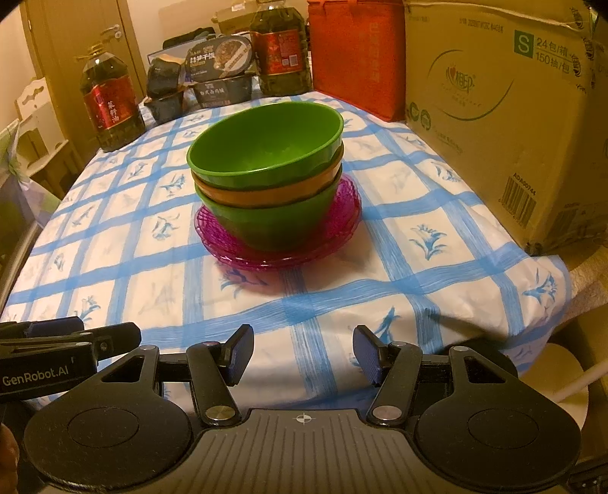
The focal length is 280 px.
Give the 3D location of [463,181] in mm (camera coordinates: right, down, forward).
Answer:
(257, -132, 391)

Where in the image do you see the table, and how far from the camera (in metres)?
(113, 243), 0.376 metres

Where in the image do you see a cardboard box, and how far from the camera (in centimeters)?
[494, 125], 27.4 centimeters

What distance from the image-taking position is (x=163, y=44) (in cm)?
130.6

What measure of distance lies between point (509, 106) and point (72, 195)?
868 millimetres

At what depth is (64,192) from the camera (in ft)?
4.144

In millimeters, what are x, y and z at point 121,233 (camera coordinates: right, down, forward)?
(-291, -49, 390)

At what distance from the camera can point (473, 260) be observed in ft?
0.947

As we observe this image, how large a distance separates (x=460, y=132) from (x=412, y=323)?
1.036 feet

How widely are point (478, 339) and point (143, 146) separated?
80.6 cm

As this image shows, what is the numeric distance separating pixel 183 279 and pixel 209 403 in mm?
282

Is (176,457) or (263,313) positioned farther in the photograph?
(263,313)

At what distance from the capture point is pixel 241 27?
1223 mm

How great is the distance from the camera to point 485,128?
29.5 cm

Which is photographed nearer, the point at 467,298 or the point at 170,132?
the point at 467,298

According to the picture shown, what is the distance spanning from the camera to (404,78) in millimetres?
472

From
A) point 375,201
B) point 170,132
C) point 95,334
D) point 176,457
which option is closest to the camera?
point 176,457

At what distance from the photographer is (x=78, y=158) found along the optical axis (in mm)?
1437

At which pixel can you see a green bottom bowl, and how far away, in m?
(274, 224), 0.249 m

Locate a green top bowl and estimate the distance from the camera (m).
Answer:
[265, 146], 0.310 m

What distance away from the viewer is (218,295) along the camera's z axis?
0.295m

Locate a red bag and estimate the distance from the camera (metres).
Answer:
(355, 57), 0.512 metres
